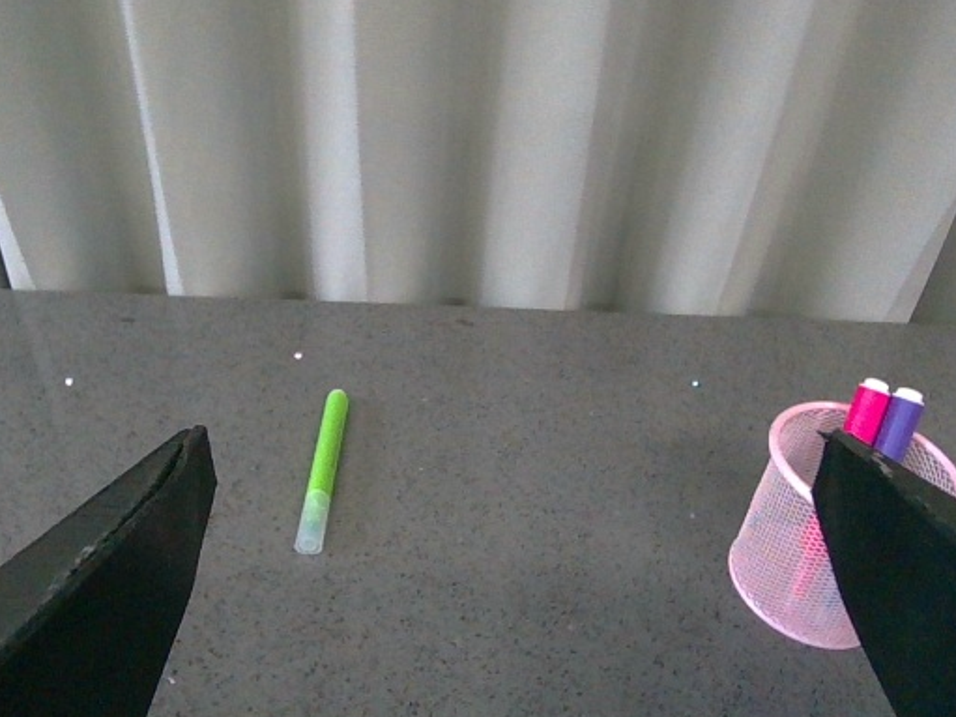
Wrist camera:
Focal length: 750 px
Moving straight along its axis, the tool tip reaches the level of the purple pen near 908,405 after 197 millimeters.
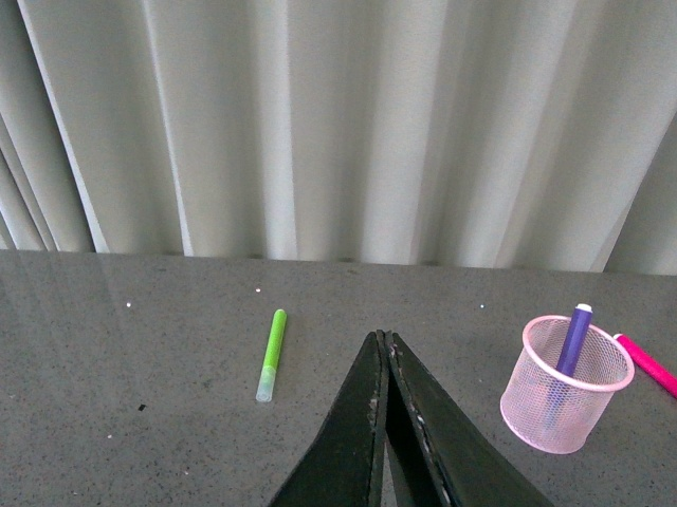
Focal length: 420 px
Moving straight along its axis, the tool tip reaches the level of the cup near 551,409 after 170 millimeters.
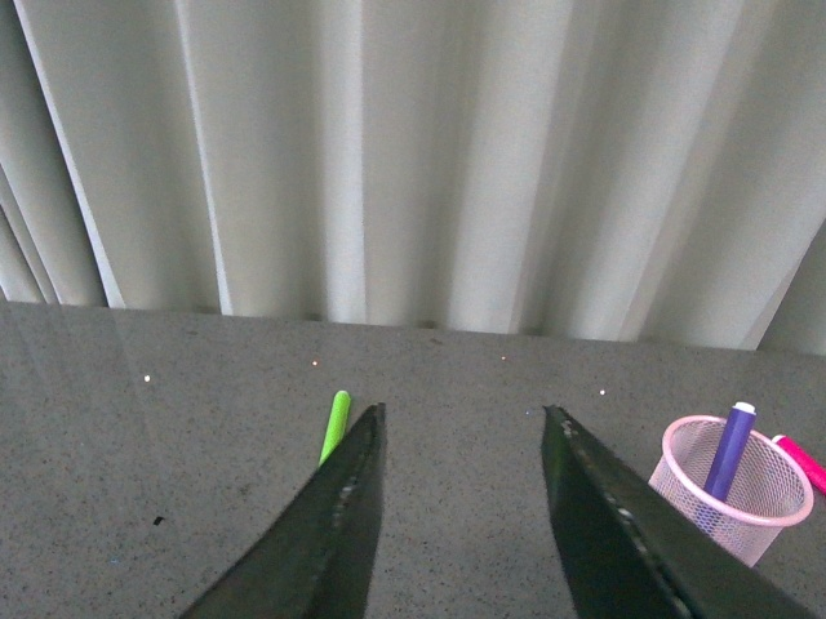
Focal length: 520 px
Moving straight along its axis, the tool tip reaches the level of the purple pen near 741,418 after 196 millimeters.
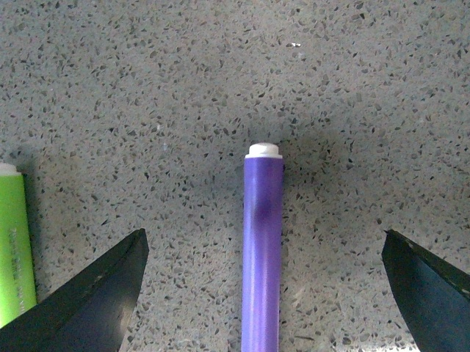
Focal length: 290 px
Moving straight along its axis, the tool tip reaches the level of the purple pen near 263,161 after 27 millimeters.
